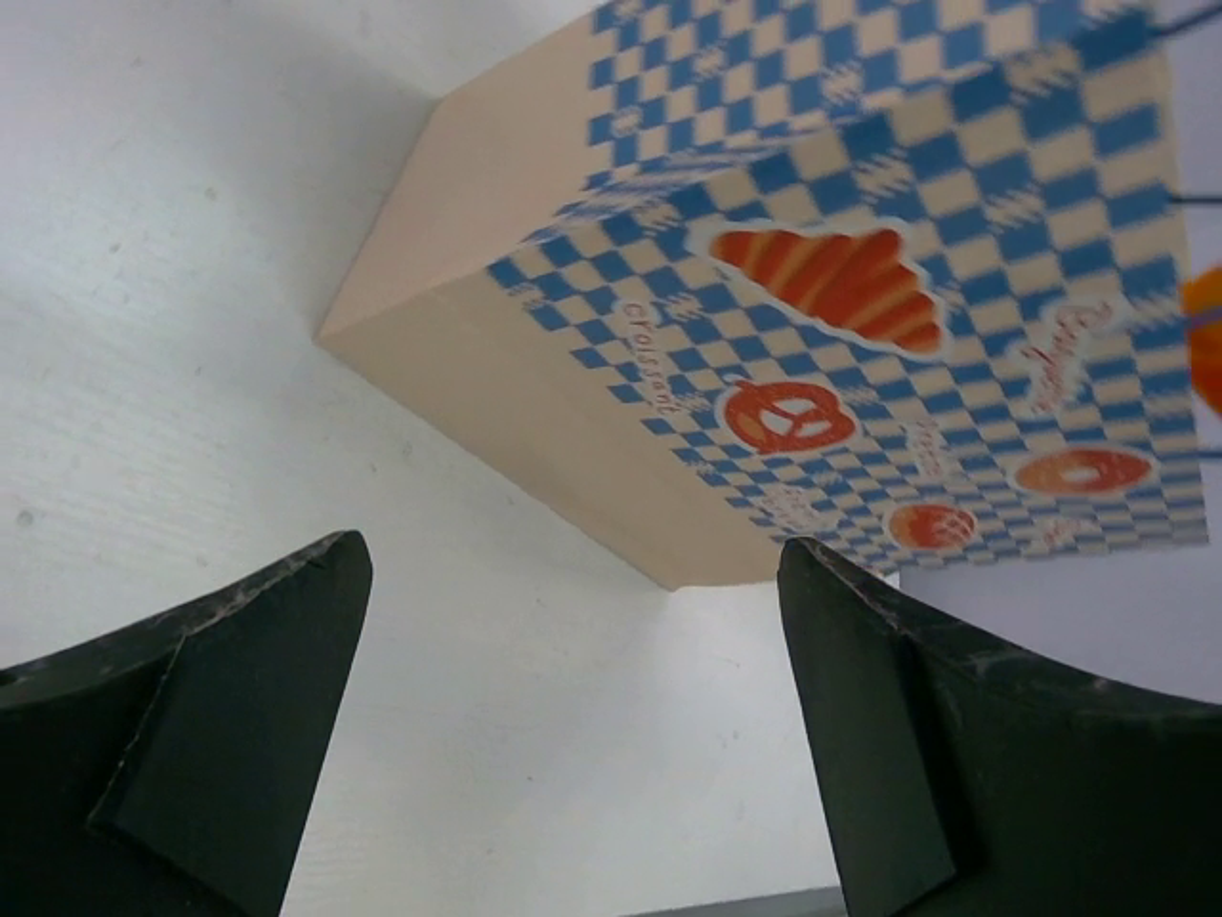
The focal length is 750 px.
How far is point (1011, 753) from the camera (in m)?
0.065
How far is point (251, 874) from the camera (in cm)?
10.1
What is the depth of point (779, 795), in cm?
56.8
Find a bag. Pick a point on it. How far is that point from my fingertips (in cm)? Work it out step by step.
Where the fingertips would meet: pixel (569, 550), depth ≈ 14.9 cm
Bag: pixel (749, 276), depth ≈ 21.7 cm
Forward = object depth - fingertip depth = 21.7 - 14.9 = 6.8 cm
Right of the fingertips ≈ 5.0 cm
Down from the fingertips ≈ -7.2 cm
Total distance = sqrt(forward^2 + right^2 + down^2) = sqrt(6.8^2 + 5.0^2 + (-7.2)^2) = 11.1 cm
